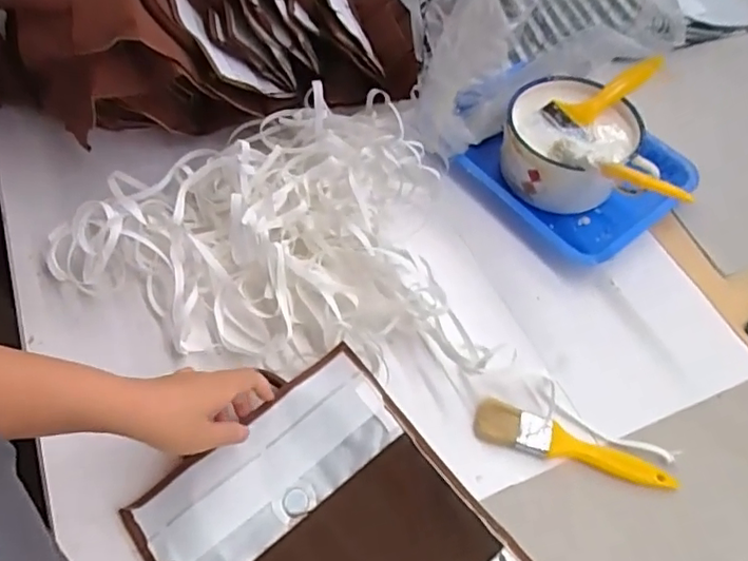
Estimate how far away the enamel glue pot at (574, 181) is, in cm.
69.8
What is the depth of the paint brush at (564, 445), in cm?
54.8
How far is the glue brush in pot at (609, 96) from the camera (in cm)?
68.9
